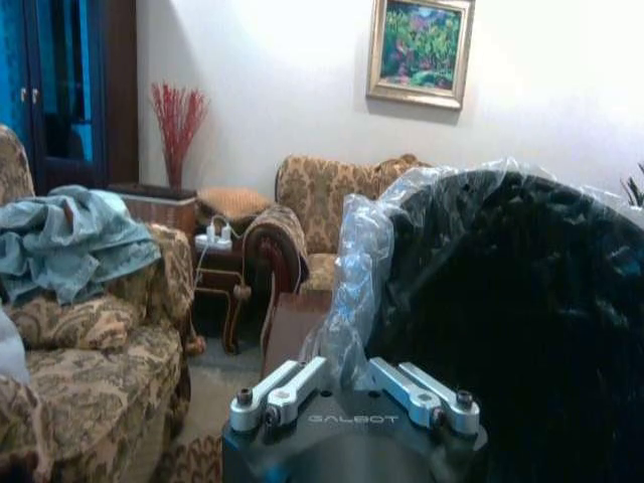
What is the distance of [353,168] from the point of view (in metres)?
2.47

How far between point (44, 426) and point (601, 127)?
3.76 metres

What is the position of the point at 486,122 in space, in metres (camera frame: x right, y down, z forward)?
(1.349, -0.763, 2.730)

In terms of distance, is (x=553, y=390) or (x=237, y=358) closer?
(x=553, y=390)

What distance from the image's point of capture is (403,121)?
2.70m

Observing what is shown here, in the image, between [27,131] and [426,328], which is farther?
[27,131]

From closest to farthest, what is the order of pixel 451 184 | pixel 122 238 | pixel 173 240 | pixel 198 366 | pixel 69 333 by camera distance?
1. pixel 451 184
2. pixel 69 333
3. pixel 122 238
4. pixel 173 240
5. pixel 198 366

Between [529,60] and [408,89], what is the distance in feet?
3.38

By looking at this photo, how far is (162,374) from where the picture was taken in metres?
1.03

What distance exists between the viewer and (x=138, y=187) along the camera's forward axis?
6.625 ft

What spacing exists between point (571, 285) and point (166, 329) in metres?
1.25

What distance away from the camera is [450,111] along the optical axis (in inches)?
106.47

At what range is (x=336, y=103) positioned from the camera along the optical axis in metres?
2.65

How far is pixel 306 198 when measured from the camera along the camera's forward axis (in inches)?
95.06

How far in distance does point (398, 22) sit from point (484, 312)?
2731 millimetres

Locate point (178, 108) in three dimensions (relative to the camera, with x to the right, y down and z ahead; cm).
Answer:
(-111.8, -76.7, 246.0)

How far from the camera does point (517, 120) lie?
2.74 meters

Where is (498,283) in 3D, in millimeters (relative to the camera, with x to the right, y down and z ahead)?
(128, 22, 240)

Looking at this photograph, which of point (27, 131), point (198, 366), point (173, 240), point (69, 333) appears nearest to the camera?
point (69, 333)

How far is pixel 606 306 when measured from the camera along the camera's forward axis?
0.717 ft

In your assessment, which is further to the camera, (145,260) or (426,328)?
(145,260)

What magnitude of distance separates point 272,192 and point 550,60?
2.45m

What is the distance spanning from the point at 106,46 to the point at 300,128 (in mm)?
1379
